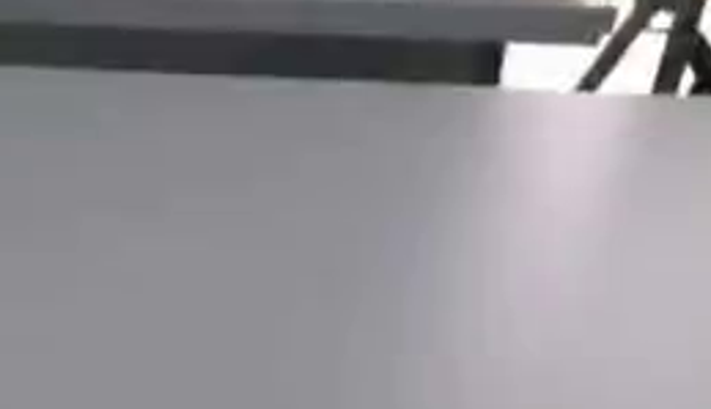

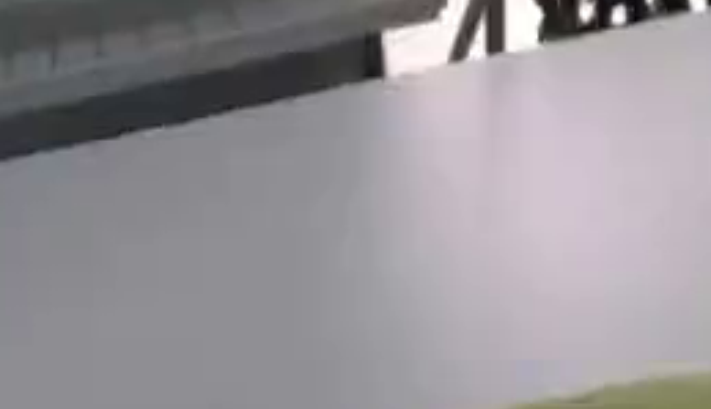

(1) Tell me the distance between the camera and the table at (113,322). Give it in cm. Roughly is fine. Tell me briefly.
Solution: Its depth is about 42 cm.
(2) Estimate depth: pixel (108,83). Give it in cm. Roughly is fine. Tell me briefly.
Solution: I'd estimate 106 cm.
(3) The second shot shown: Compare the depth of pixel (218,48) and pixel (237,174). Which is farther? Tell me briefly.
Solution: Pixel (218,48), by depth.
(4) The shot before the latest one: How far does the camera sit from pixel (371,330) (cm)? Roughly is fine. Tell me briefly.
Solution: 29 cm or so.
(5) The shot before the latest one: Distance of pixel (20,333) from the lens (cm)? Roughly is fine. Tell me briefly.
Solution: The camera is 26 cm from pixel (20,333).
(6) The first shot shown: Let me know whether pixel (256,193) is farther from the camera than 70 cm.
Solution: No
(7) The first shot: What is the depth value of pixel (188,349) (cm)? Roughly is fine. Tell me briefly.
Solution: Roughly 27 cm from the viewpoint.
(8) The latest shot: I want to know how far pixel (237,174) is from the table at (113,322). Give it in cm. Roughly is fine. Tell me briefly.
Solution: Around 17 cm.
